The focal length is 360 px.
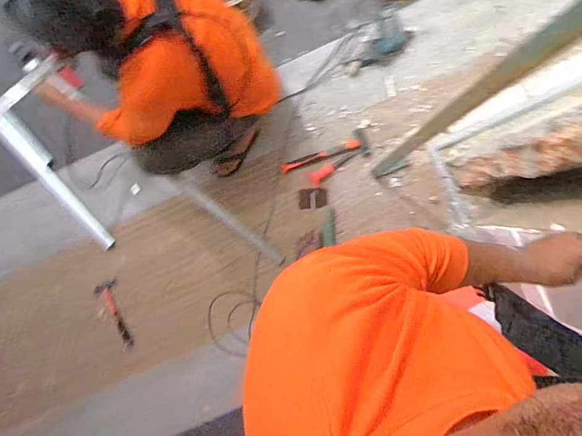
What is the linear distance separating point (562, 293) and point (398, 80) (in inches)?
36.86

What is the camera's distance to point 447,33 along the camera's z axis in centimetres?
137.7

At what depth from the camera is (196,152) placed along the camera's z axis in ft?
4.251

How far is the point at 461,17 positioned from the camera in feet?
4.462

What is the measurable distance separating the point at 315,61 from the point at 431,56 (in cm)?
45.5

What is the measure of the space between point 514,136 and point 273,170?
837mm

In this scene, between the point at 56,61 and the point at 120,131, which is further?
the point at 56,61

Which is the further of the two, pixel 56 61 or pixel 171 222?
pixel 171 222

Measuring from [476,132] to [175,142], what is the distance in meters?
1.146

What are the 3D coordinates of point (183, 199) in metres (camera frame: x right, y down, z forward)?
(-0.415, -0.073, 1.371)

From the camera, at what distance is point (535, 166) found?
40.40 inches

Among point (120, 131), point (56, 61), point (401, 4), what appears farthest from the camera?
point (401, 4)

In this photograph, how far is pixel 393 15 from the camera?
1.341 metres

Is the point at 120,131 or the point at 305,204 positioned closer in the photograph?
the point at 120,131

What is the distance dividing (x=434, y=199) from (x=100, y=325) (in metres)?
1.467

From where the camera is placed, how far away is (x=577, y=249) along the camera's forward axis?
532mm

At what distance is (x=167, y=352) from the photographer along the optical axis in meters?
1.543

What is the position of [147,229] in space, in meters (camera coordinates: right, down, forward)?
(-0.583, 0.046, 1.450)

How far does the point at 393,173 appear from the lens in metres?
1.414

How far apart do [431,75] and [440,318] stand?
1.375 m

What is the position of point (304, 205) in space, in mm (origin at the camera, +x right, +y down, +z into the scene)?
(56, -50, 1475)

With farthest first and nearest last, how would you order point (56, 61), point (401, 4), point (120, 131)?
point (401, 4), point (56, 61), point (120, 131)

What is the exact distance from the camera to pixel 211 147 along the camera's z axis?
4.351 feet
